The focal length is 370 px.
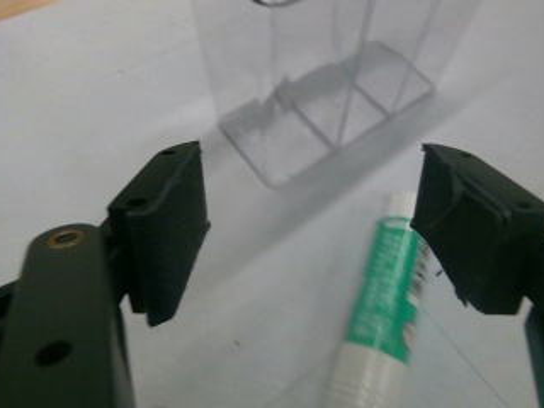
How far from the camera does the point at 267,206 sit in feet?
0.603

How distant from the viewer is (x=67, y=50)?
0.800ft

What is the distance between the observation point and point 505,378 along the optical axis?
0.143 meters

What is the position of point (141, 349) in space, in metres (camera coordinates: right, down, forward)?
(-0.053, 0.059, 0.151)

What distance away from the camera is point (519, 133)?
0.203 meters

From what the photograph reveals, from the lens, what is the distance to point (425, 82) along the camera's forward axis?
0.727ft

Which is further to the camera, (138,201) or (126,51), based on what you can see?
(126,51)

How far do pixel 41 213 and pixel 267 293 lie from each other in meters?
0.118

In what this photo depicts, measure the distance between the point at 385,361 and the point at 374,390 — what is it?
1.0 cm

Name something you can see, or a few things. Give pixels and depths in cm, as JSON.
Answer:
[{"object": "tube", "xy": [381, 303], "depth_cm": 13.8}]

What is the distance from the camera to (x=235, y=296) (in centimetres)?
16.2

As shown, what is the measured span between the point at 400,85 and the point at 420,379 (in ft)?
0.524

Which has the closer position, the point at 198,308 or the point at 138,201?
the point at 138,201

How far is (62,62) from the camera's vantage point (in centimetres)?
23.8

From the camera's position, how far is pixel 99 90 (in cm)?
22.5

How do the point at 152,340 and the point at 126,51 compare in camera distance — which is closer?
the point at 152,340

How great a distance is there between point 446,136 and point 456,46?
0.077 metres

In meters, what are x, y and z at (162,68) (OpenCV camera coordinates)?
(-0.069, -0.085, 0.234)
